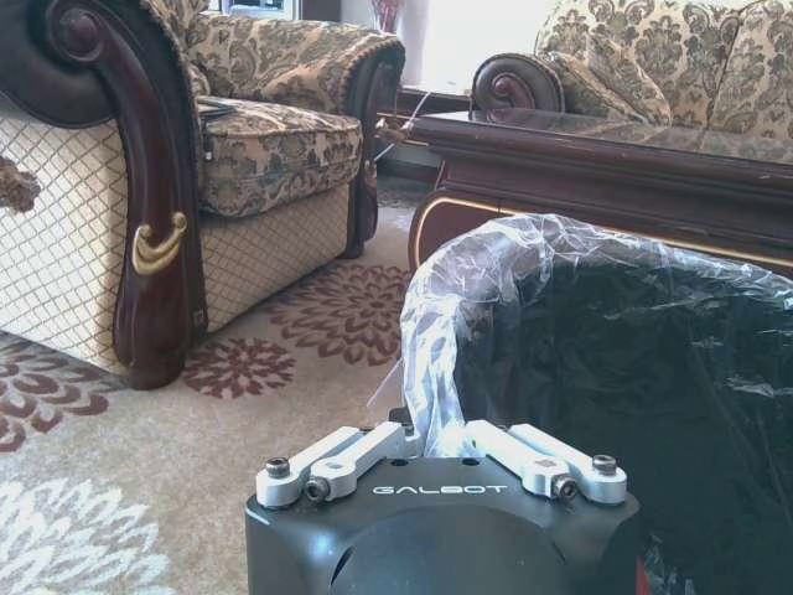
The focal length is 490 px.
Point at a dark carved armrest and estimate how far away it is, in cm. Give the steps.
Position in the image: (511, 79)
Edges: (475, 80), (561, 83)
Apparent span = √((561 − 475)² + (83 − 80)²) = 86 px
Actual span ≈ 29.8 cm
Depth = focal length × actual span ÷ apparent span = 490 × 29.8 ÷ 86 = 169.8 cm
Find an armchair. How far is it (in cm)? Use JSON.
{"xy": [186, 203], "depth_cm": 83.6}
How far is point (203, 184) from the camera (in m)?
0.875
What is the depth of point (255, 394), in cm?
91.9
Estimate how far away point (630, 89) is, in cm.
171.7
